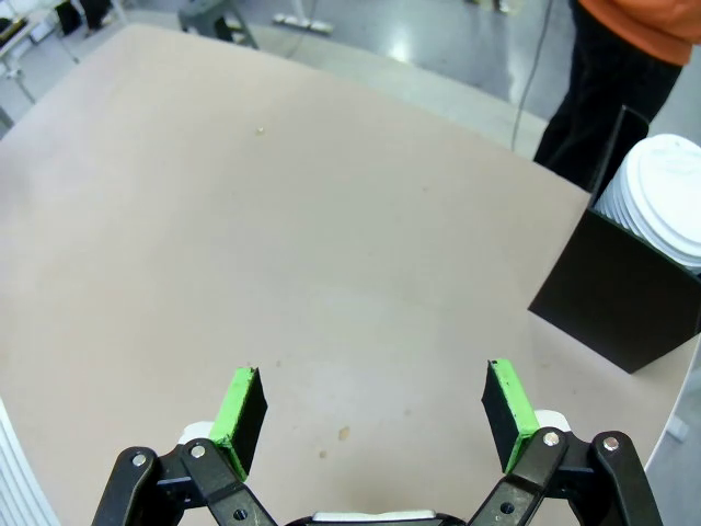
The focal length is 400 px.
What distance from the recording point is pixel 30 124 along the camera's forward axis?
2.055 feet

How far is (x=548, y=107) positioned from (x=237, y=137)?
155.5 centimetres

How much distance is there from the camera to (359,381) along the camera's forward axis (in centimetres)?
30.3

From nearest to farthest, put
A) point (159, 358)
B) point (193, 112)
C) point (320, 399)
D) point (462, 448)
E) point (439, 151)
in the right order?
point (462, 448) < point (320, 399) < point (159, 358) < point (439, 151) < point (193, 112)

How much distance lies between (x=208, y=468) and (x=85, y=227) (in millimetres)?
478

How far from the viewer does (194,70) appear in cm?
55.0

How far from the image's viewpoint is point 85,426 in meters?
0.32

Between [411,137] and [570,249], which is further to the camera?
[411,137]

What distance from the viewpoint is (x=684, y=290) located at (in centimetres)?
16.7

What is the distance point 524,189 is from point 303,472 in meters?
0.32

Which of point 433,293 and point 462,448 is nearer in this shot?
point 462,448

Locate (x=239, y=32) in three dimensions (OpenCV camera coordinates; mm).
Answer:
(-679, -1468, 2077)

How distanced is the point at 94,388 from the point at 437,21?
2353 millimetres

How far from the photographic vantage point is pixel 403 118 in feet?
1.38

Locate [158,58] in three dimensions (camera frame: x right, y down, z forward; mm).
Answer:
(-355, -394, 605)

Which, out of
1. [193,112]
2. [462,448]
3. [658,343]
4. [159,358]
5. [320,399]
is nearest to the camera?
[658,343]

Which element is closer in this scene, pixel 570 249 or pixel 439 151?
pixel 570 249

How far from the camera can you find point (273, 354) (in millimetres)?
324

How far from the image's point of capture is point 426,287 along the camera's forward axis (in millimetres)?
330

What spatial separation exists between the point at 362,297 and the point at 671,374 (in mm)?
287

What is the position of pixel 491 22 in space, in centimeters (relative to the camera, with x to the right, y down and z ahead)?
(80.3, -142.2, 186.7)

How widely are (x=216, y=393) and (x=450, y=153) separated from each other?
321mm

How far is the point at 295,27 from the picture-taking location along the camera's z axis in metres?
2.10
